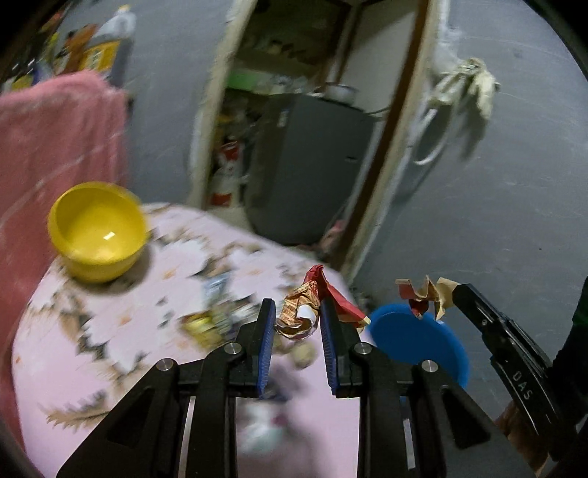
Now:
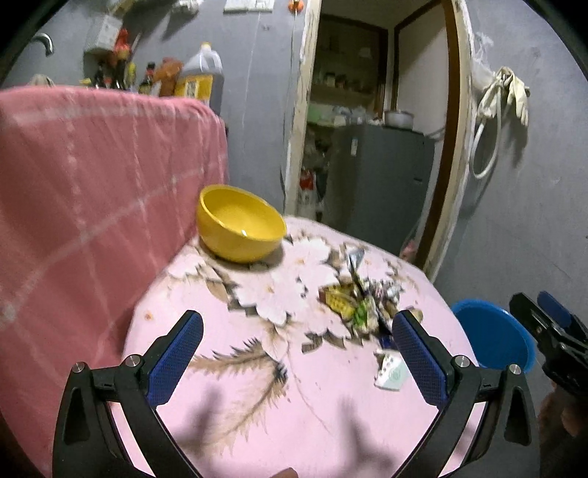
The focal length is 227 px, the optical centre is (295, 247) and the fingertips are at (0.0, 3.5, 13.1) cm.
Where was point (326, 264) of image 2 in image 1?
[199, 278]
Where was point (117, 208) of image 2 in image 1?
out of view
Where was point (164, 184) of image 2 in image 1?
[25, 194]
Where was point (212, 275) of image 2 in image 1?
[66, 305]
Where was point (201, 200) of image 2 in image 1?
[53, 212]
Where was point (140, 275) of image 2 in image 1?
[8, 308]
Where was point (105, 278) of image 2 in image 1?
out of view
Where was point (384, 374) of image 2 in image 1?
[248, 441]
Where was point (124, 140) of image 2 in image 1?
out of view
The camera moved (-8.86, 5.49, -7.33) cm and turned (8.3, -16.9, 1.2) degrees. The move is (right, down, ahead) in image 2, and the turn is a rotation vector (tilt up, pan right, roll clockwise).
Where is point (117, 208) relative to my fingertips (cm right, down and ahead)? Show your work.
In image 1: out of view, so can't triangulate
Depth ≈ 17.4 cm
Right of the camera ≈ -18.0 cm
Down from the camera ≈ -4.0 cm
From the fingertips = (right, down, depth) − fingertips = (-18.0, -4.0, 17.4) − (0.0, 3.5, 13.1) = (-18.0, -7.5, 4.3) cm
Between the fingers? no
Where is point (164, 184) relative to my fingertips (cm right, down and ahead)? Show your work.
In image 1: (25, 194)
Lens distortion: too large to triangulate
Depth ≈ 27.2 cm
Right of the camera ≈ -18.4 cm
Down from the camera ≈ -9.0 cm
From the fingertips = (right, down, depth) − fingertips = (-18.4, -9.0, 27.2) − (0.0, 3.5, 13.1) = (-18.4, -12.5, 14.1) cm
Between the fingers? no
